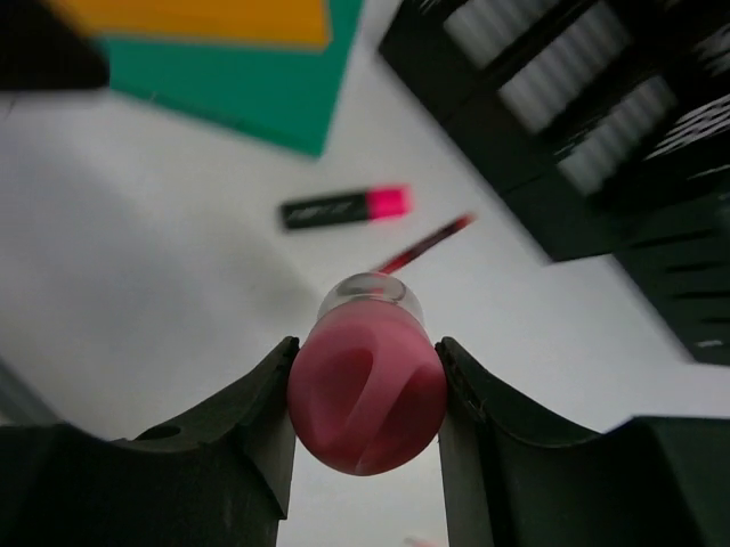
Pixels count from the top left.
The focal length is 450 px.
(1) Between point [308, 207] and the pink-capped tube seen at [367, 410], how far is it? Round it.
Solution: 27 cm
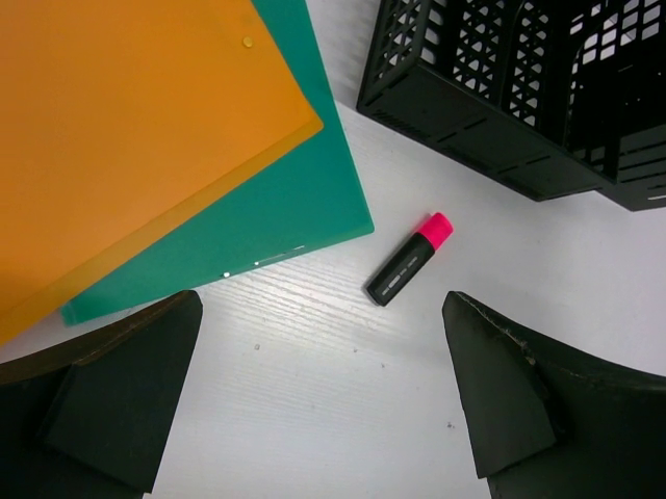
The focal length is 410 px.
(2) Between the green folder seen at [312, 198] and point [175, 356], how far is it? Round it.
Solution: 22 cm
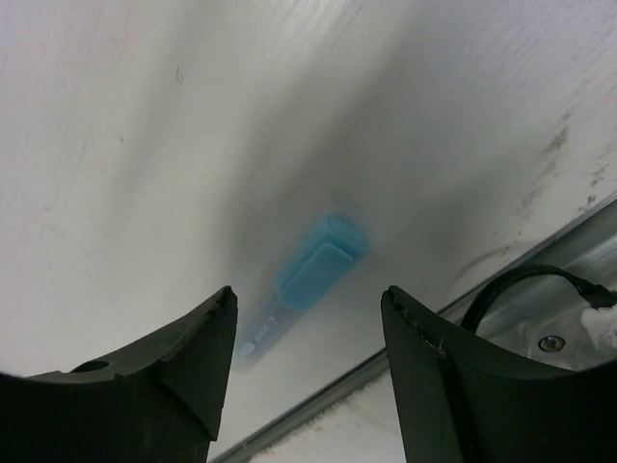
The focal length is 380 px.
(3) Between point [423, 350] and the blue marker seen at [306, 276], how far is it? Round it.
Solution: 7 cm
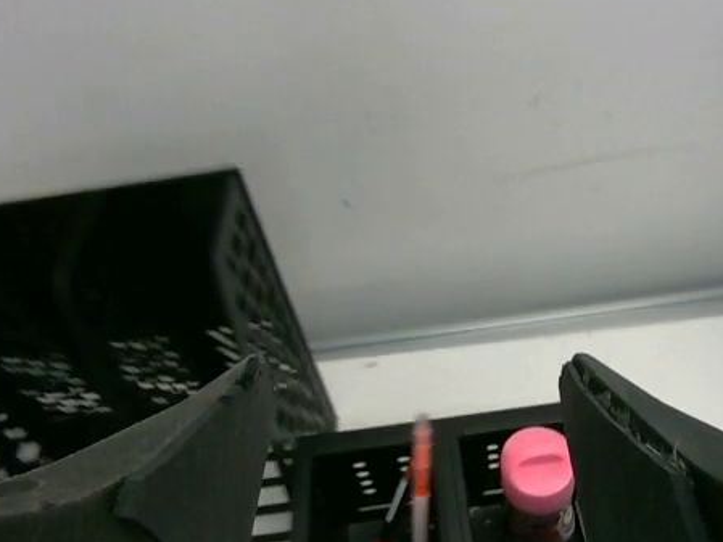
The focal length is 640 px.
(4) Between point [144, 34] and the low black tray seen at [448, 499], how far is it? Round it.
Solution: 37 cm
